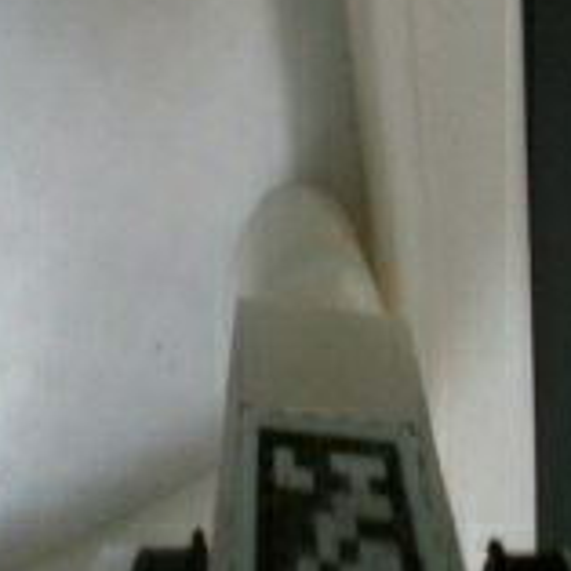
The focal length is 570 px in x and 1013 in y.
Determine the distance from the spot at (56, 409) to the spot at (100, 63). (Unit: cm) Leave out the unit.
Answer: 4.6
For this image, determine the depth of the spot at (245, 234). (Unit: cm) Leave out the unit.
Answer: 13.0
Tell me the distance from the viewpoint to the spot at (100, 63). (Unit: cm) Leave out the unit.
Answer: 11.9
What is the true 3D distance from the spot at (230, 125) to the spot at (190, 401)? (Unit: cm) Leave out the unit.
Answer: 3.9
